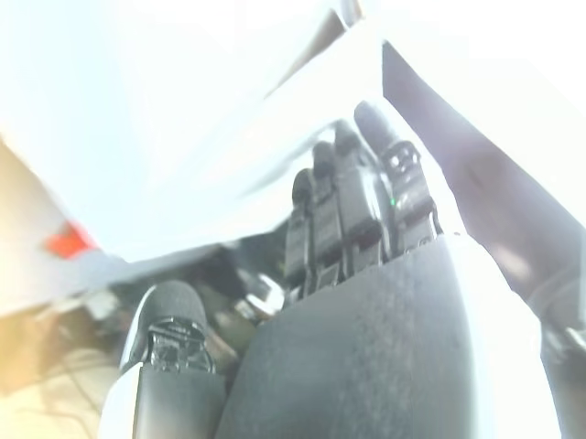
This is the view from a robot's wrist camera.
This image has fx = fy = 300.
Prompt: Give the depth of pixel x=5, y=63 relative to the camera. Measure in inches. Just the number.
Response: 5

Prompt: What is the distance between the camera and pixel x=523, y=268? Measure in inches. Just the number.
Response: 17

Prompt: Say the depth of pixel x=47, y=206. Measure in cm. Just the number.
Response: 30

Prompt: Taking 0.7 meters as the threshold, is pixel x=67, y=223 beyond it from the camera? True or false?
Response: false

